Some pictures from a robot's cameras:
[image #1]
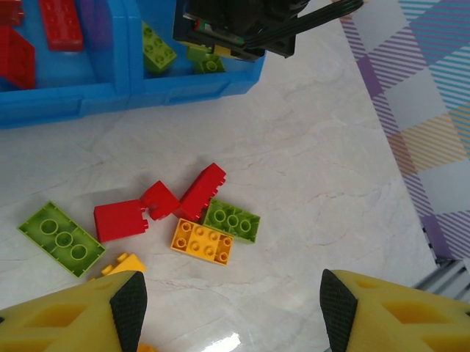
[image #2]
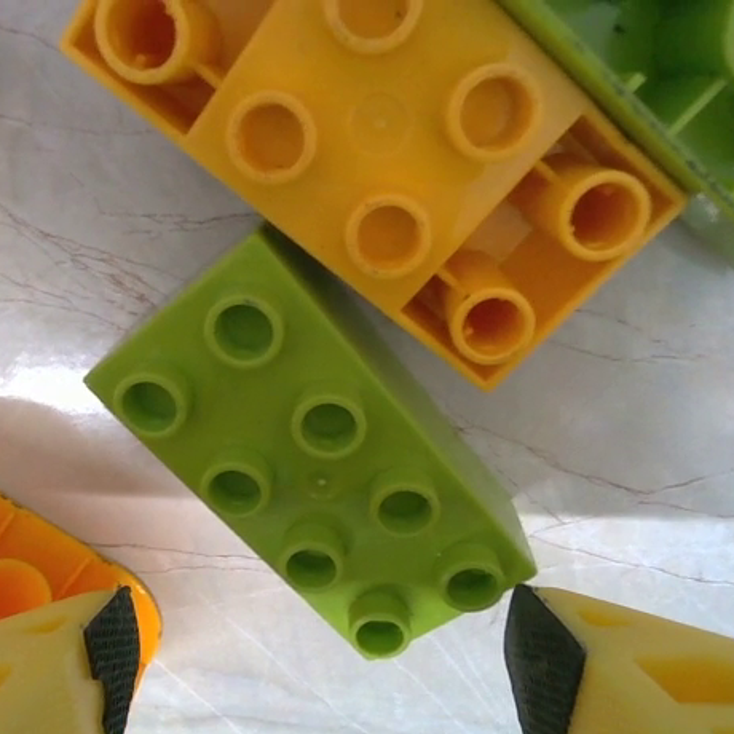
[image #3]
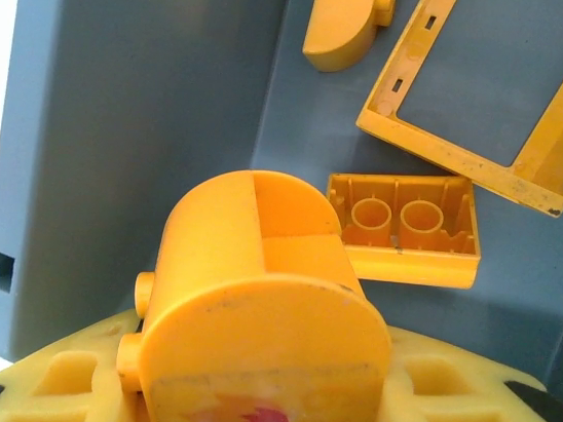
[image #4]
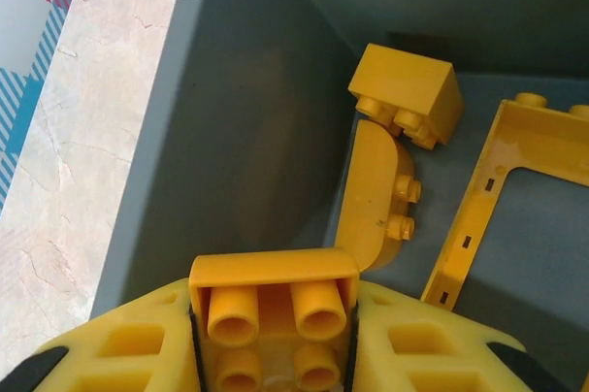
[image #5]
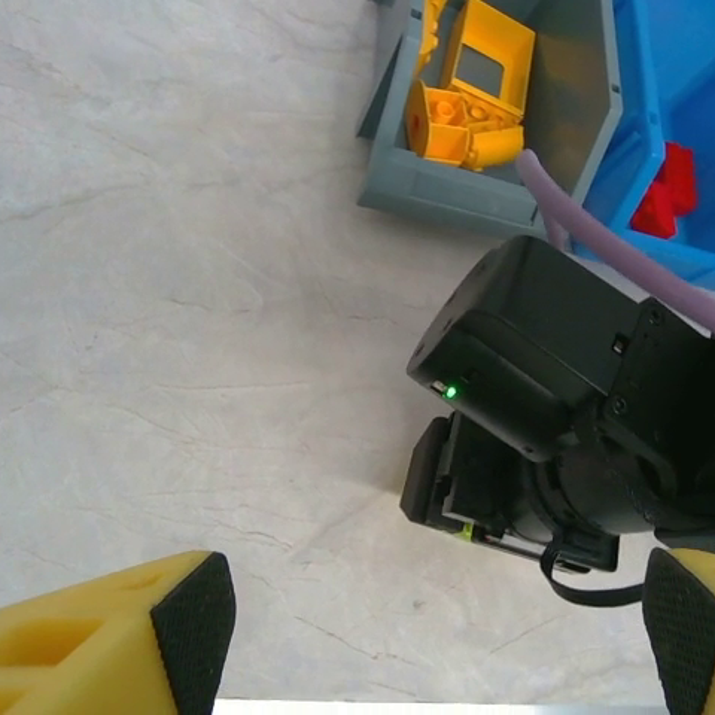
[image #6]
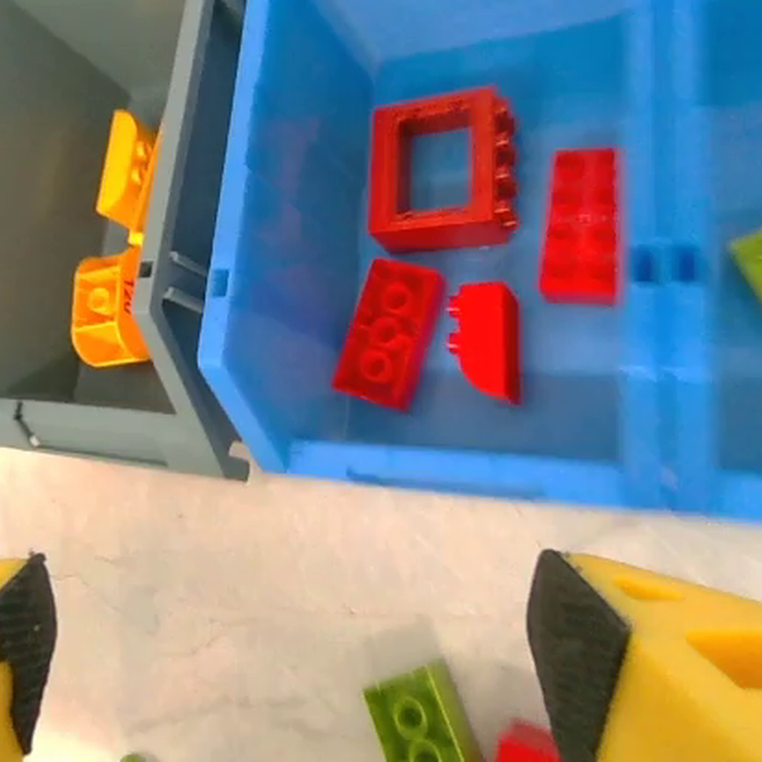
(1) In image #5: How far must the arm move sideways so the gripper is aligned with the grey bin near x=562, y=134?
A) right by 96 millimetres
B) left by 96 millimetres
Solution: A
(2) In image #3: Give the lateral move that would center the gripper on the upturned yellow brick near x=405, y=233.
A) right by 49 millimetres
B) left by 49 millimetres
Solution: A
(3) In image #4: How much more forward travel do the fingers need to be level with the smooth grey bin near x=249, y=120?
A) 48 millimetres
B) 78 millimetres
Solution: A
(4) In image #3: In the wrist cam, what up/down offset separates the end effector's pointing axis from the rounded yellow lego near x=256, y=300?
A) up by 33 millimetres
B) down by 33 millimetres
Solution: A
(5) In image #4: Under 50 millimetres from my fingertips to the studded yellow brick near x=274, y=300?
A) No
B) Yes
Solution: B
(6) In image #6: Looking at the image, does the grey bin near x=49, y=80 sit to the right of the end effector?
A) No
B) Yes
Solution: A
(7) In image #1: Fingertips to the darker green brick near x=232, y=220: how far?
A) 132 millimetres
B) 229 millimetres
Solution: B
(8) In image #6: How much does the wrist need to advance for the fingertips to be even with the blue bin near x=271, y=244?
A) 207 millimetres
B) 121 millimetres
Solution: A
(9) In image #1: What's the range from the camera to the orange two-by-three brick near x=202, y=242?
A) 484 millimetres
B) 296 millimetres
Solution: B
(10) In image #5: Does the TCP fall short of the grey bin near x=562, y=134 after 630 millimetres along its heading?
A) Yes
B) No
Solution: B
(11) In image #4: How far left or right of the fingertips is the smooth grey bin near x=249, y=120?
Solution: Left by 8 millimetres
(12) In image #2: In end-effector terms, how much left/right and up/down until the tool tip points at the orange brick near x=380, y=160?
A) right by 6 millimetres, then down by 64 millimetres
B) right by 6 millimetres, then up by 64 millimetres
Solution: B
